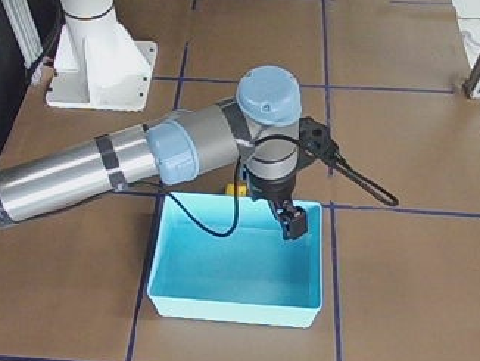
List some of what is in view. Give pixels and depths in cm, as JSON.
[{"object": "turquoise plastic bin", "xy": [252, 274], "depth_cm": 112.9}]
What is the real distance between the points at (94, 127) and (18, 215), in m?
0.675
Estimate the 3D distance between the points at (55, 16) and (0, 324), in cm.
75.9
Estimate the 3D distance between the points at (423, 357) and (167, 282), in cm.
52.1
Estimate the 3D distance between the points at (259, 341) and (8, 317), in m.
0.502
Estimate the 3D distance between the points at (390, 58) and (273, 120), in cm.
103.7
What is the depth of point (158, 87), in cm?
145.9
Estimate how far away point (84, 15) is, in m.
1.273
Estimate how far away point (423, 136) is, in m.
1.364
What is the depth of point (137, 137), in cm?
75.5
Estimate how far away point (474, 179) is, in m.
1.283
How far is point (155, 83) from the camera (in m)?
1.462
